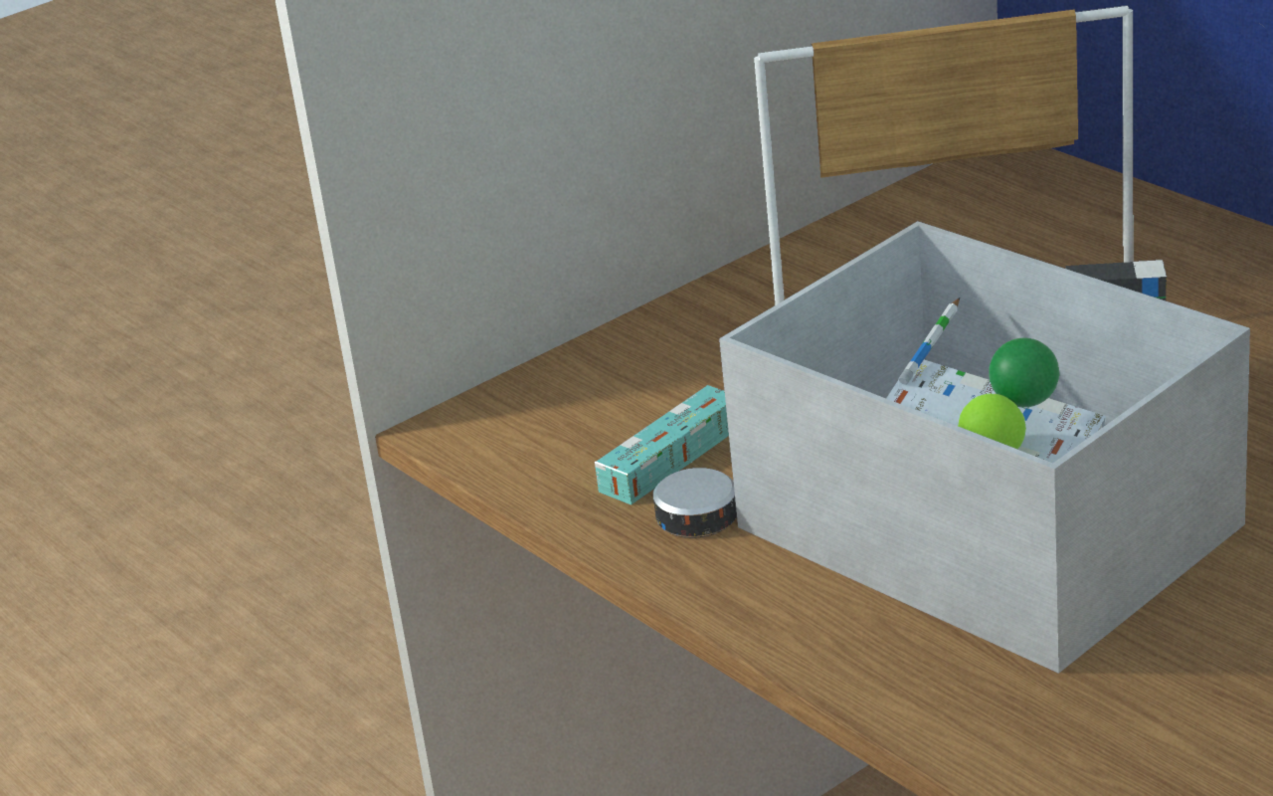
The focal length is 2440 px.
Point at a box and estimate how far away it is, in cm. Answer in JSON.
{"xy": [663, 447], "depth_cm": 255.3}
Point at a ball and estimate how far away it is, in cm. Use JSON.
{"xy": [1024, 371], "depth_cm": 229.9}
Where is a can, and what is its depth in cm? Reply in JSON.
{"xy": [695, 502], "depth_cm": 246.1}
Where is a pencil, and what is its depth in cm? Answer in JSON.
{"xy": [929, 342], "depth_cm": 243.5}
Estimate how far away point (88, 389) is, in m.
4.721
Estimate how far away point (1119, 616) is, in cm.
226.7
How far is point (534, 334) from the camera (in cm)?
281.5
